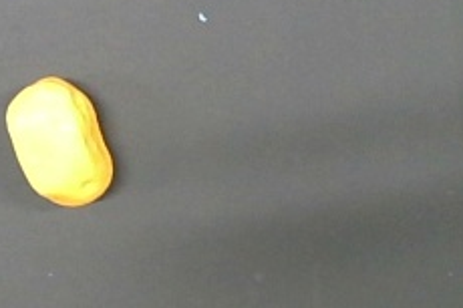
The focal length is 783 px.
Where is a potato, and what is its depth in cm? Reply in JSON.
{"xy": [59, 144], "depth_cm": 52.6}
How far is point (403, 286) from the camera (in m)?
0.591
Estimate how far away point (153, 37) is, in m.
0.559
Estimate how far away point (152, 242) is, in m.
0.587
